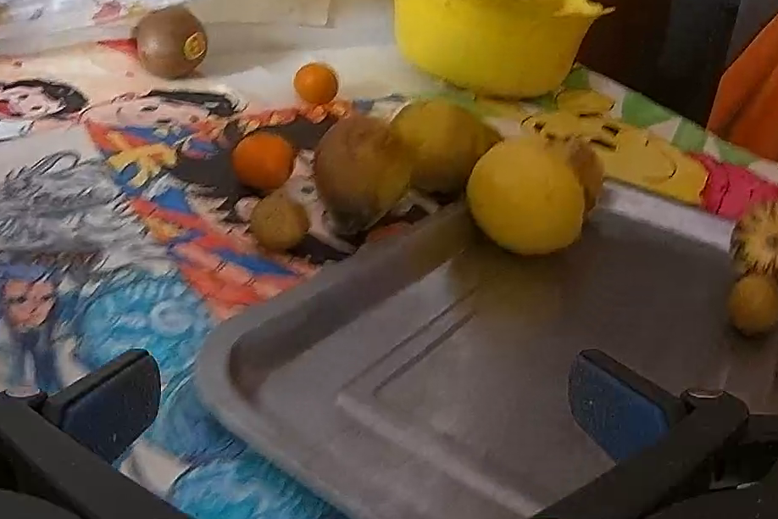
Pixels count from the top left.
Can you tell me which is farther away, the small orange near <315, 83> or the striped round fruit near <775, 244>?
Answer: the small orange
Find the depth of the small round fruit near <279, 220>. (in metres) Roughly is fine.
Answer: 0.29 metres
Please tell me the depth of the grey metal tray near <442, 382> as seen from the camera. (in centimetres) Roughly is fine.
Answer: 23 centimetres
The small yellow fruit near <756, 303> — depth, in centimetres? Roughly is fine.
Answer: 25 centimetres
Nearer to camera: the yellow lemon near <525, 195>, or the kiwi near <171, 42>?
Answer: the yellow lemon
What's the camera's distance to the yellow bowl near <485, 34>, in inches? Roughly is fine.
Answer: 20 inches
